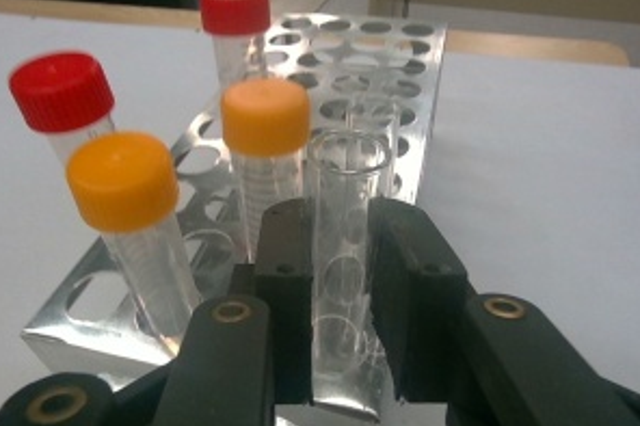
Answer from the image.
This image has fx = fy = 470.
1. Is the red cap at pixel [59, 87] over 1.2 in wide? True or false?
false
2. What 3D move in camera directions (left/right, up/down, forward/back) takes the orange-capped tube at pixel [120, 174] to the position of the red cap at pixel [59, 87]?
left by 0.7 in, up by 0.8 in and forward by 0.5 in
